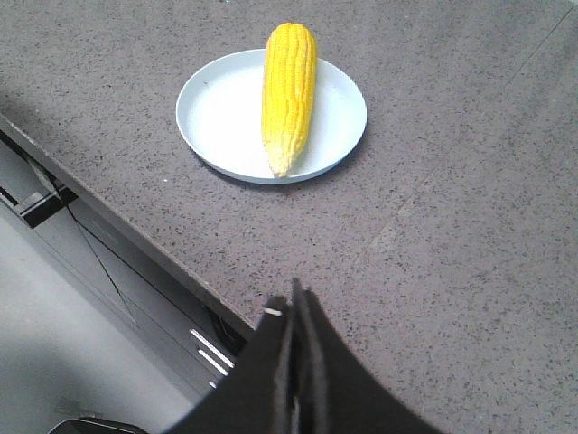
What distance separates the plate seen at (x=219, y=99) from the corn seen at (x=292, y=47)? 3.5 inches.
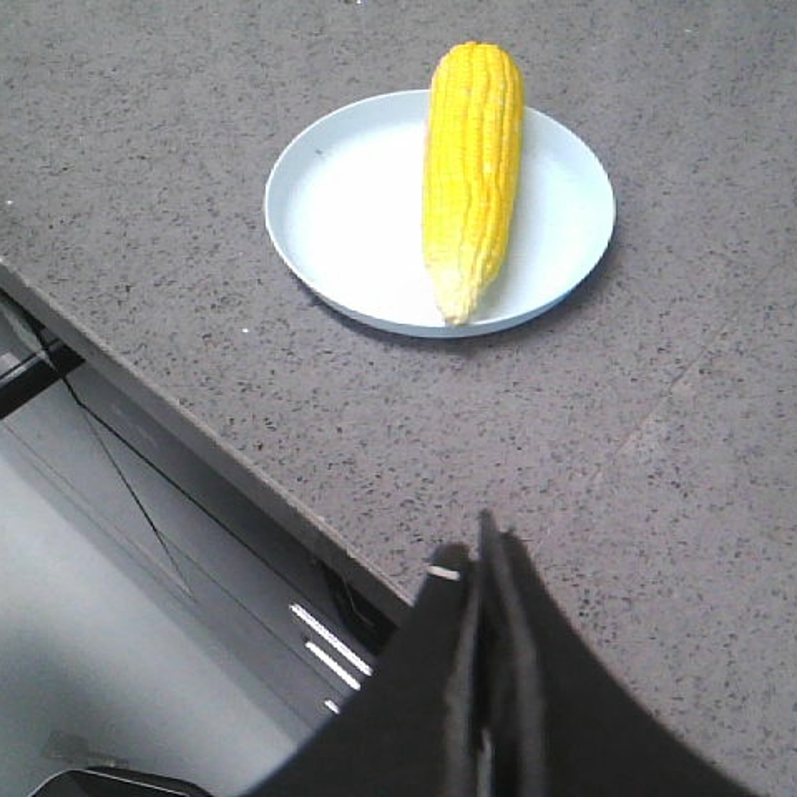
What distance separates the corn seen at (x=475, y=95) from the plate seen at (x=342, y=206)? 3.6 inches.
